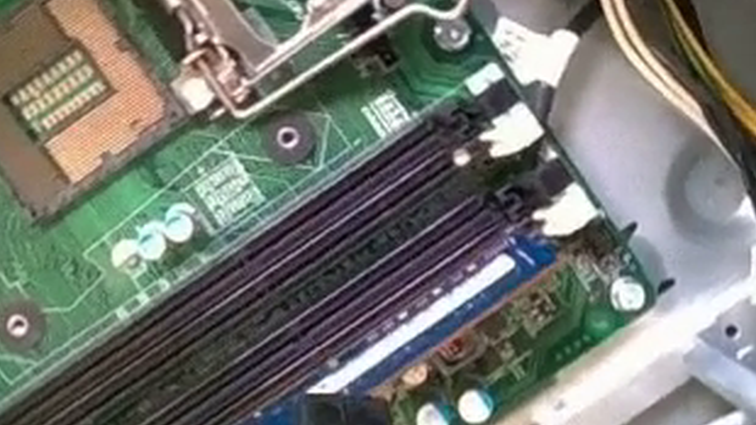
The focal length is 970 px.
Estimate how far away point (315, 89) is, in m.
0.22
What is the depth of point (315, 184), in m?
0.22
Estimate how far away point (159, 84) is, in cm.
21.3
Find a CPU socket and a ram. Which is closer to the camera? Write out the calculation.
CPU socket: at (67, 79), depth ≈ 21.6 cm
Ram: at (432, 330), depth ≈ 19.2 cm
Depths: 19.2 < 21.6
Closer to the camera: ram
